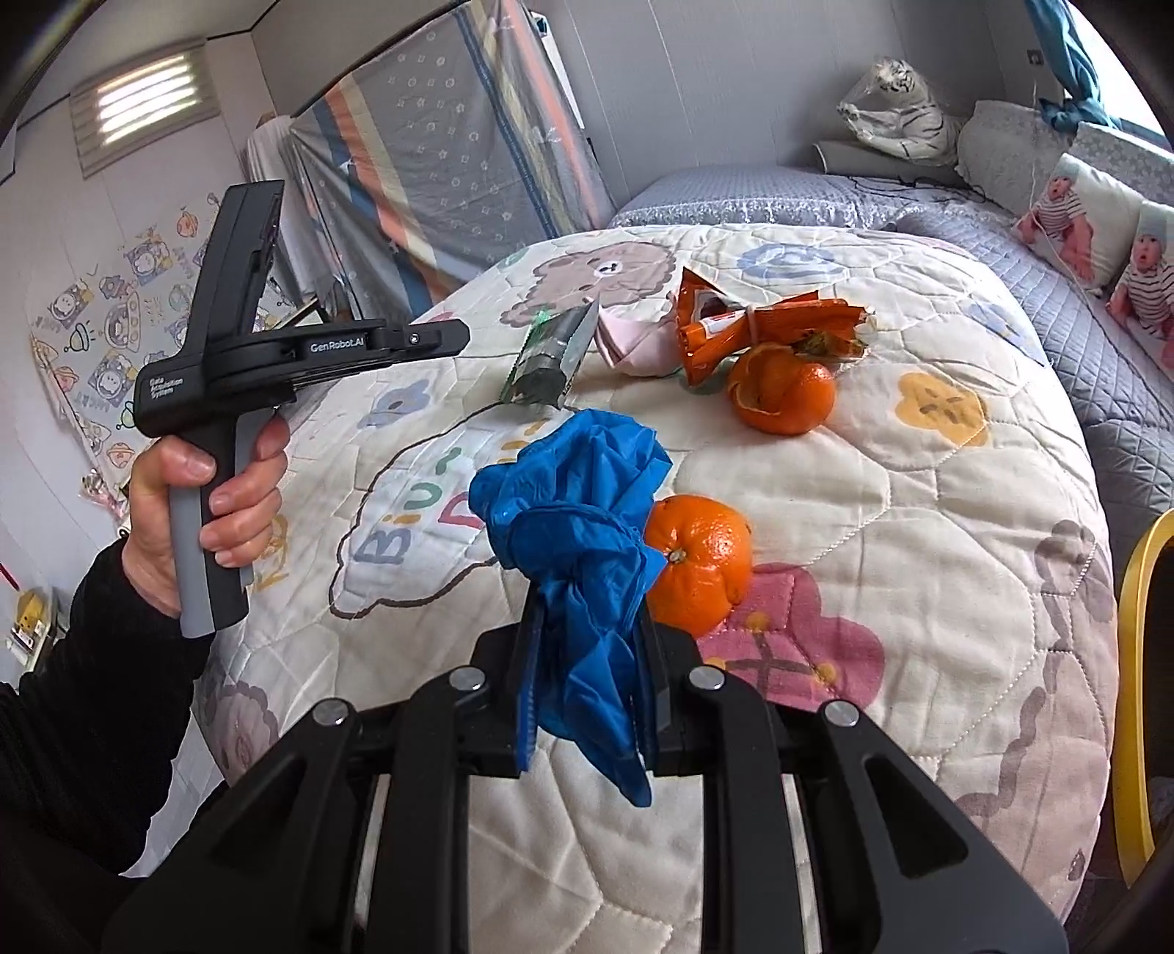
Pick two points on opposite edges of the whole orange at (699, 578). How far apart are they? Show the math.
True span ≈ 5.2 cm
Edge pixels: (696, 495), (702, 637)
Span in pixels = √((702 − 696)² + (637 − 495)²) = 142 px
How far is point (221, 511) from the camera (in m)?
0.154
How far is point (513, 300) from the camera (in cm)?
49.1
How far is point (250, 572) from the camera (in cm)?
17.3
